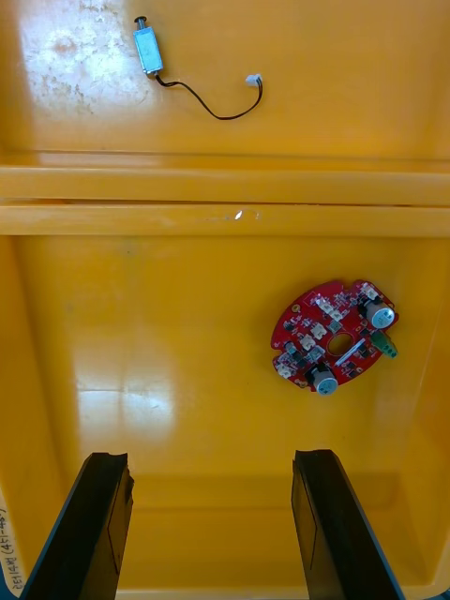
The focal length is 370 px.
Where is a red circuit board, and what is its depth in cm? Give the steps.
Pixel: (311, 323)
Edges: (288, 378), (377, 289)
Size in the image = √((377 - 288)² + (378 - 289)²) = 126 px
Real size ≈ 8.9 cm
Depth = focal length × real size / size in the image = 370 × 8.9 / 126 = 26.1 cm
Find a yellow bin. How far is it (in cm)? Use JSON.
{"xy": [145, 272], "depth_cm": 25.2}
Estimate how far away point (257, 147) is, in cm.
22.5
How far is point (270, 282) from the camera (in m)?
0.26
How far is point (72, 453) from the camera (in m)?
0.31
